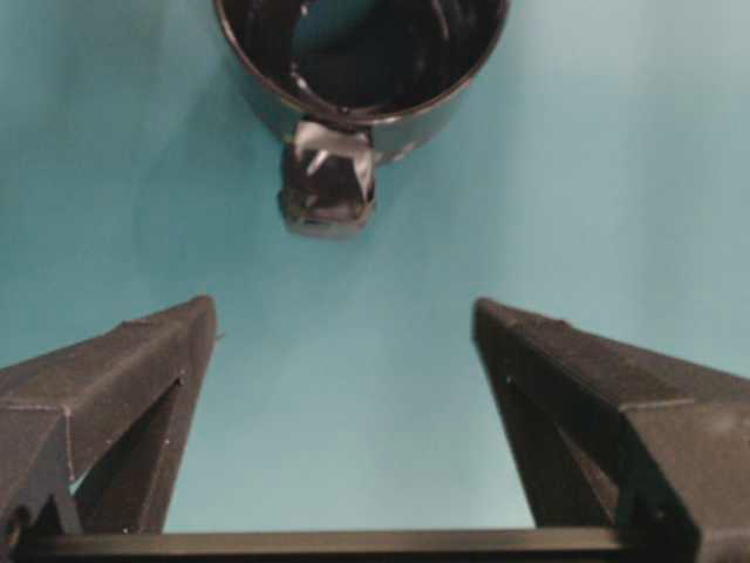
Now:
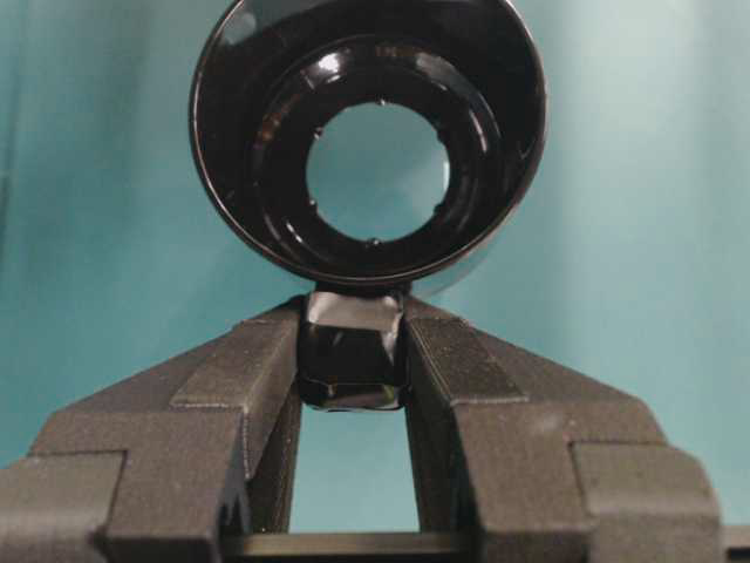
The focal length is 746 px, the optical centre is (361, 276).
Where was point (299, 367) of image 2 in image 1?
on the gripper
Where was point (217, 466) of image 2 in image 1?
on the gripper
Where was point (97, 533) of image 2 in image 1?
on the gripper
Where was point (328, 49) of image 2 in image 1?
out of view
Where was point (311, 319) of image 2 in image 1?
moved
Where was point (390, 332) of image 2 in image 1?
moved
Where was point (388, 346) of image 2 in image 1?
moved
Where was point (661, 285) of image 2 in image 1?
out of view
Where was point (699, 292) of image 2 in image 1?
out of view
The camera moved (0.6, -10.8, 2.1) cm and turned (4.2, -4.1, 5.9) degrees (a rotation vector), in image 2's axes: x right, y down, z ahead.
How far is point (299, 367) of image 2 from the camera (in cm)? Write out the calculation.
In image 1: it moves with the camera, so can't triangulate
Estimated depth ≈ 13.1 cm
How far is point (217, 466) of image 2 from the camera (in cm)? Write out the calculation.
In image 1: it moves with the camera, so can't triangulate
Estimated depth ≈ 7.9 cm
